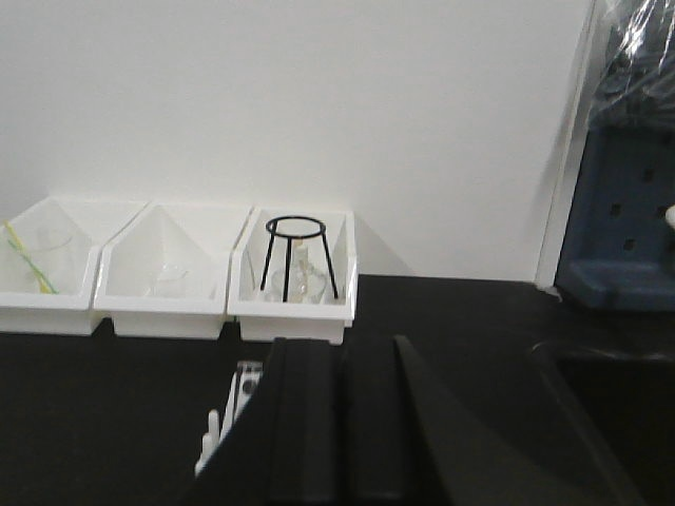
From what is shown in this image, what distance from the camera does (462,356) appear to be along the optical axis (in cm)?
66.1

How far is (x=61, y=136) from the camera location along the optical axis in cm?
77.5

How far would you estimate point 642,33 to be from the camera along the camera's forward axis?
0.681 metres

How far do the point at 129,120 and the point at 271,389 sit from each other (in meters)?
0.760

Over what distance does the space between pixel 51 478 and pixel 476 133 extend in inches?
26.29

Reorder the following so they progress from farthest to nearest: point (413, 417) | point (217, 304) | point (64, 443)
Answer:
point (217, 304)
point (64, 443)
point (413, 417)

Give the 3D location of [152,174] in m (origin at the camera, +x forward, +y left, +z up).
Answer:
(0.798, 0.281, 0.091)

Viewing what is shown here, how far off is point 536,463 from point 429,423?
0.497 meters

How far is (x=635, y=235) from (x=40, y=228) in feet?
2.910

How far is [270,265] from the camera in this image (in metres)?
0.765

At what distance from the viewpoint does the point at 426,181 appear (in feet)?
2.643

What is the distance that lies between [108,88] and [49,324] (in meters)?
0.338

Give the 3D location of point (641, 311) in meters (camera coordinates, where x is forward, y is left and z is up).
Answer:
(0.772, -0.449, -0.114)

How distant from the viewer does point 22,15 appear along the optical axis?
71.4 centimetres

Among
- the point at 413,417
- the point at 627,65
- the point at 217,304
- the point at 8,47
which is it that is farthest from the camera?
the point at 8,47

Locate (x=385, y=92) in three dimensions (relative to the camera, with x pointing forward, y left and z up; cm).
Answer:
(75.5, -7.0, 20.6)

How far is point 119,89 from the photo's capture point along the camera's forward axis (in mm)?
750

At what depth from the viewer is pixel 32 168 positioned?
793mm

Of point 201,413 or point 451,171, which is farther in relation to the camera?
point 451,171

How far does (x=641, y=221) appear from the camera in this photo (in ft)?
2.636

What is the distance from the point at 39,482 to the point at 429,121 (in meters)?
0.635

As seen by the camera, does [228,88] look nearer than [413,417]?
No

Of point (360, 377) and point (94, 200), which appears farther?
point (94, 200)
